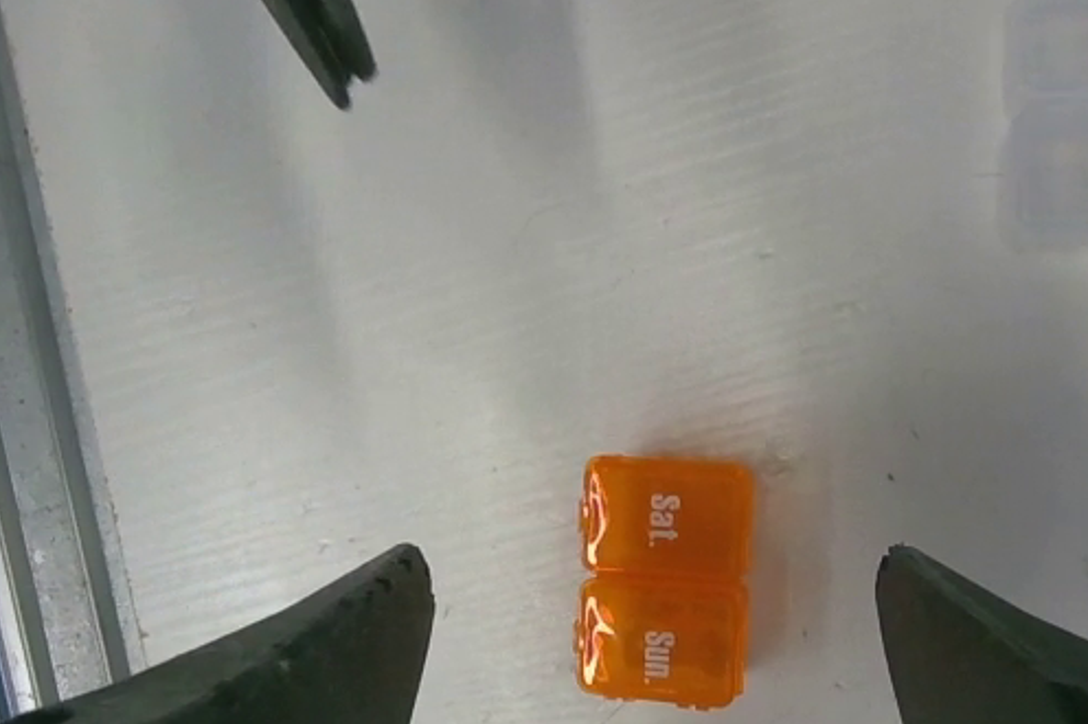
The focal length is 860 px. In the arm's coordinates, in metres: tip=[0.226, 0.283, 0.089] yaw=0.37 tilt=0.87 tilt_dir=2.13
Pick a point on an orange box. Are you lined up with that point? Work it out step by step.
Orange box: pixel (656, 641)
Going straight down, the gripper lands at: (704, 531)
Error right in the picture ≈ -0.011 m
Error up in the picture ≈ -0.026 m
Picture right, in the arm's axes = (cos(yaw), sin(yaw)) = (cos(0.37), sin(0.37)) = (0.932, 0.362)
Picture up, in the arm's axes = (-sin(yaw), cos(yaw)) = (-0.362, 0.932)
Move = error right × picture right + error up × picture up = -0.011 × (0.932, 0.362) + (-0.026) × (-0.362, 0.932) = (-0.001, -0.028) m
New position = tip + move = (0.226, 0.283) + (-0.001, -0.028) = (0.225, 0.255) m
Length of the move = √((-0.001)² + (-0.028)²) = 0.028 m
Lined up (within 0.02 m)? 0.028 ≥ 0.02, so no
